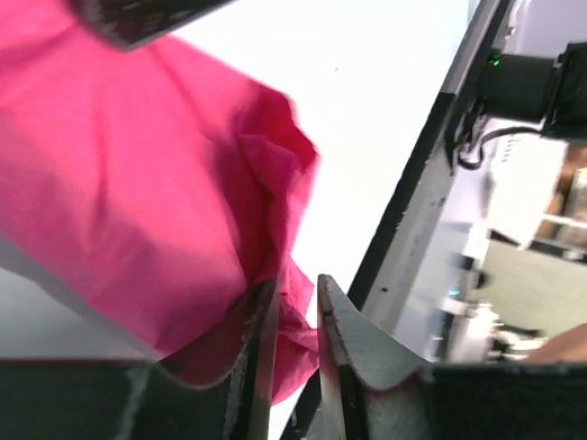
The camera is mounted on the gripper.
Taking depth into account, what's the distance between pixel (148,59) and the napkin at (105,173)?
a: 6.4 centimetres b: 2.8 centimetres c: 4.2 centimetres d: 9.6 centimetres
b

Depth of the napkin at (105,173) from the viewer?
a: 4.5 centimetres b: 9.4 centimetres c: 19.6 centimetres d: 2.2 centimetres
b

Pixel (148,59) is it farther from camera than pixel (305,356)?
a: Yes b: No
b

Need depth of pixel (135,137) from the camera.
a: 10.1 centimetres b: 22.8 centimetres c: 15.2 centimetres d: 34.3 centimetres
a

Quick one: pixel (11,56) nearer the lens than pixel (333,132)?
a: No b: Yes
b

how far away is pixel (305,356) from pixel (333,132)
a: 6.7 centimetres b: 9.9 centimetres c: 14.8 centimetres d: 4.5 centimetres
b

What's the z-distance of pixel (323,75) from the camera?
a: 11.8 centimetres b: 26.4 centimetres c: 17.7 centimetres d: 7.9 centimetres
c

